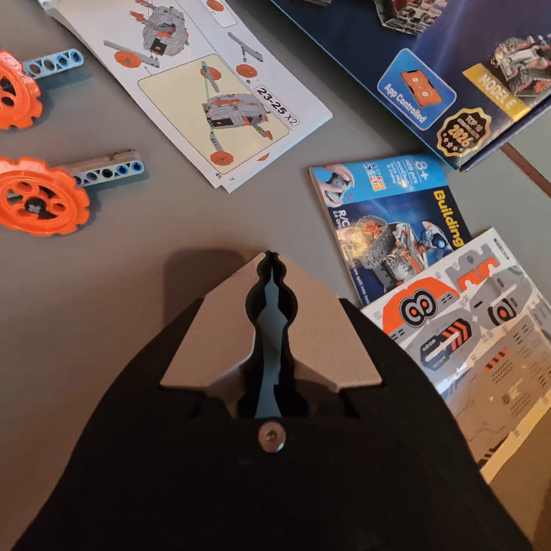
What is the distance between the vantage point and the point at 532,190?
23.6 cm

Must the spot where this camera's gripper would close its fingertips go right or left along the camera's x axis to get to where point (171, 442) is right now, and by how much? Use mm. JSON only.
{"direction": "left", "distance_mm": 20}

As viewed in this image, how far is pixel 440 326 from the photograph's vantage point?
0.17m

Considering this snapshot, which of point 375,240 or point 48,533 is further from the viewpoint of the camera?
point 375,240

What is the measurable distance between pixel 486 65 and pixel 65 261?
11.06 inches

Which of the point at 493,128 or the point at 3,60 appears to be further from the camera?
the point at 493,128

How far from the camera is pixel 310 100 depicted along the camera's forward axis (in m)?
0.20

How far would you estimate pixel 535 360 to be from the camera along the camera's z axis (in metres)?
0.18

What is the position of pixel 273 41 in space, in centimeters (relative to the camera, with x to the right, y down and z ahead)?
(-0.2, -21.1, 20.8)

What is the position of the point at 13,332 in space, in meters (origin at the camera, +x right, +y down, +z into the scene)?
(-0.129, 0.028, 0.114)

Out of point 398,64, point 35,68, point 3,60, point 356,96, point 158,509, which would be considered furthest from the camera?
point 356,96

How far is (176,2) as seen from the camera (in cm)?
18.2

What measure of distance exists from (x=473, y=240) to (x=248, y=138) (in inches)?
8.01

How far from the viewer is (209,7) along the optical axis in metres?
0.19

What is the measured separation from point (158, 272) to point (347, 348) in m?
0.11

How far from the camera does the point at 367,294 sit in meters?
0.16

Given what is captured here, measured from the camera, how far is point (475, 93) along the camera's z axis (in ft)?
0.51

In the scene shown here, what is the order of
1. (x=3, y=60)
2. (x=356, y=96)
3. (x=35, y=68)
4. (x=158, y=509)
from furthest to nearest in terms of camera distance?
(x=356, y=96), (x=35, y=68), (x=3, y=60), (x=158, y=509)

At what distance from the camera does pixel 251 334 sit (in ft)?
0.26

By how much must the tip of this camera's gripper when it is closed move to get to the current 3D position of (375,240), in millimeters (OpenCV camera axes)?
(77, -13, 21)

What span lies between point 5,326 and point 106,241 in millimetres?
60

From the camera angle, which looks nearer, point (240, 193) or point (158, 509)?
point (158, 509)

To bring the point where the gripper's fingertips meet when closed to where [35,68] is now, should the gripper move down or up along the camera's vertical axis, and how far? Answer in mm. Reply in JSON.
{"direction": "up", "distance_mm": 115}

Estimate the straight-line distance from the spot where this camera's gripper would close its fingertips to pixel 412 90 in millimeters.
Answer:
163

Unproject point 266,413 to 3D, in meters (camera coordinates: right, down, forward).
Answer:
(-0.005, 0.077, 0.129)

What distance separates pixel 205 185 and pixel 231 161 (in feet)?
0.09

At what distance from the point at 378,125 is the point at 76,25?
0.23 meters
